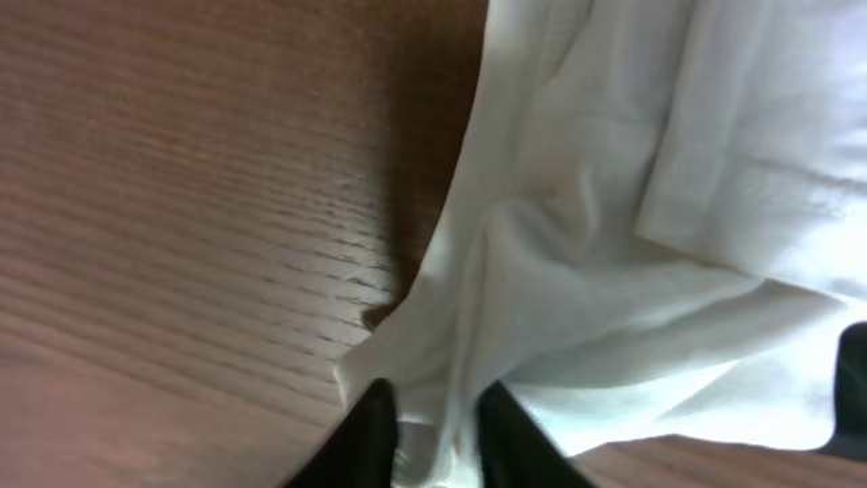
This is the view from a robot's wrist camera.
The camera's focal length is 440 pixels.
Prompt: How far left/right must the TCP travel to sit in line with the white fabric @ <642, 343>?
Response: Right 5.0 cm

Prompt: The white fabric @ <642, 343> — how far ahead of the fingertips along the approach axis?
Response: About 1.4 cm

